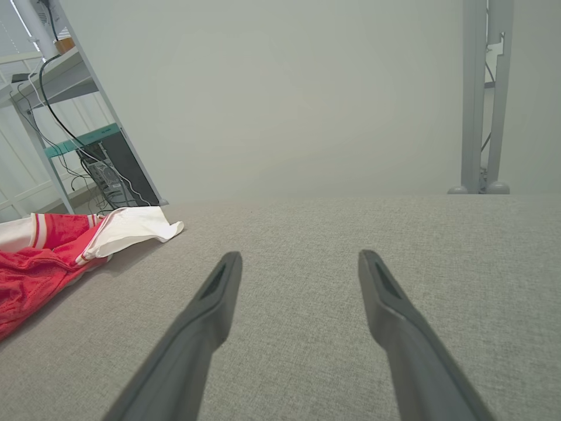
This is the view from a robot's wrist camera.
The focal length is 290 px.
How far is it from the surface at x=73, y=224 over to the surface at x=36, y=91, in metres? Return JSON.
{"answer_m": 1.062}
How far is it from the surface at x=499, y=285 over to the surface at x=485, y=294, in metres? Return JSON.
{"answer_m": 0.014}
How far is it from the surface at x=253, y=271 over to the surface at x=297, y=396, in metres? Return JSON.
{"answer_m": 0.132}
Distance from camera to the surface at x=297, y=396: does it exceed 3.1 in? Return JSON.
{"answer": true}
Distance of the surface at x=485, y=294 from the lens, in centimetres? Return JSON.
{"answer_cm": 17.6}
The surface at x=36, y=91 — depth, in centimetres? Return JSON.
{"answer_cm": 115.4}
